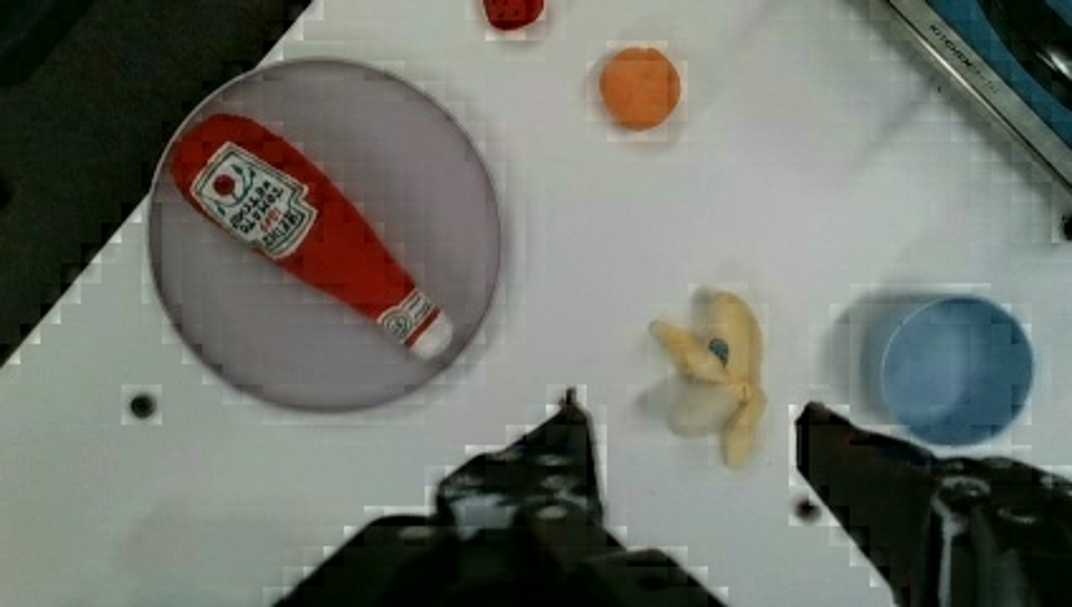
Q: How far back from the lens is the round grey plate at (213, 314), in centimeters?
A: Roughly 57.5 cm.
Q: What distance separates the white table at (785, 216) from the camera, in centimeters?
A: Estimated at 58.3 cm.
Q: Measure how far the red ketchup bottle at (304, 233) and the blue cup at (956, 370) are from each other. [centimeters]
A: It comes to 48.3 cm.
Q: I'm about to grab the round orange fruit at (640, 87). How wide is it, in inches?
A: I'd say 2.4 in.
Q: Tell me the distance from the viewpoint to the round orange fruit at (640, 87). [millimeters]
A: 577 mm.
